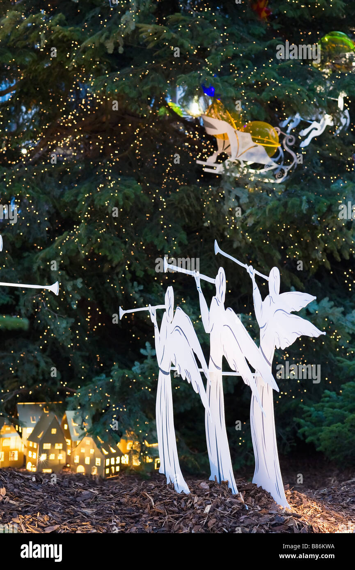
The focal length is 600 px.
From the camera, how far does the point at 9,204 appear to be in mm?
7449

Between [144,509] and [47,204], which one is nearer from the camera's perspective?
[144,509]

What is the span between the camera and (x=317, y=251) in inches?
294

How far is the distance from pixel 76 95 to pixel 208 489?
5398 millimetres

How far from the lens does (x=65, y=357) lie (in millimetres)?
8031

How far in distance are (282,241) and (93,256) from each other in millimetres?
2456

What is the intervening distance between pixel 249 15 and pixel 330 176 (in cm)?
235

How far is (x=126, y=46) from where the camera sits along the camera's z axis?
25.7 ft

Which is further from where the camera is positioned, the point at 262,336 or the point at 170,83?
the point at 170,83

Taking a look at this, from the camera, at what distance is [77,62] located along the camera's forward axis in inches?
271

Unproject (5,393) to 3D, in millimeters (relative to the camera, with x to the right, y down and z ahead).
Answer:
(-2082, 1319, 7297)

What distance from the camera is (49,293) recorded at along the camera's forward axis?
23.6 feet

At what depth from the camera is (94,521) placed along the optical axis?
4562 millimetres

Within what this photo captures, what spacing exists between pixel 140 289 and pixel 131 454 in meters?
2.03

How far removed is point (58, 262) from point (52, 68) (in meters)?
2.47

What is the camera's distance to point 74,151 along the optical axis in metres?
8.05

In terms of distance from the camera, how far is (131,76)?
6.87 metres

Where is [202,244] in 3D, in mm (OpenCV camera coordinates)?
(332, -542, 8000)

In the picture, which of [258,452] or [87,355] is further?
[87,355]

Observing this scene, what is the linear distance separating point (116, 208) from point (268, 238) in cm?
195

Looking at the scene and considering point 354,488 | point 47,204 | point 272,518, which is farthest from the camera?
point 47,204

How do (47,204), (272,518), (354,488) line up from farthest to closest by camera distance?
1. (47,204)
2. (354,488)
3. (272,518)
